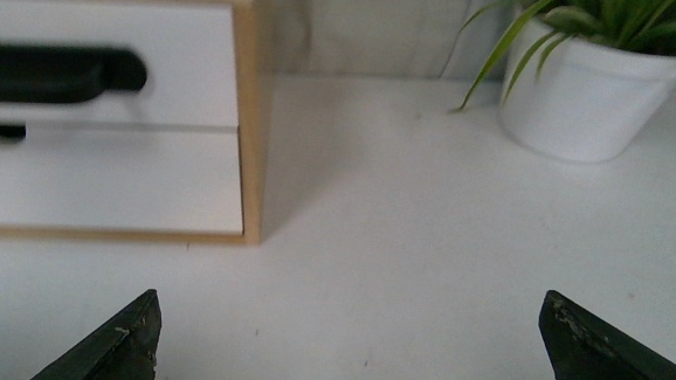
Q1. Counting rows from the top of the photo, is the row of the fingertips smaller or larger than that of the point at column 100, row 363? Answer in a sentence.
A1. The row number is smaller for the fingertips.

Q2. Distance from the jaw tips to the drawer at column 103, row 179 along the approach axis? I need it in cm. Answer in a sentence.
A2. The forward distance from the fingertips along the gripper's axis to the drawer at column 103, row 179 is 22 centimetres.

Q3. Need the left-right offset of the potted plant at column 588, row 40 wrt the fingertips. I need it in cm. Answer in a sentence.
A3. The TCP must translate sideways to align with the potted plant at column 588, row 40, by 25 centimetres to the right.

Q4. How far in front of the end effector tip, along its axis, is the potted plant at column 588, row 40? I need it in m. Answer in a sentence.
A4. Ignoring sideways offset, the potted plant at column 588, row 40 is ahead of the fingertips along the tool axis by 0.35 metres.

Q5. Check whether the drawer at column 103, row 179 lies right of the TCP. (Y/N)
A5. N

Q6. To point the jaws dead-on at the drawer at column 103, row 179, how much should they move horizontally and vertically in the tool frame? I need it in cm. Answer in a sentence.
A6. In the tool frame, pointing the fingers straight at the drawer at column 103, row 179 calls for a shift of 15 centimetres to the left and 9 centimetres down.

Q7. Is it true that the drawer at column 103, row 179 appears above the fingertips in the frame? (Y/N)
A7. Y.

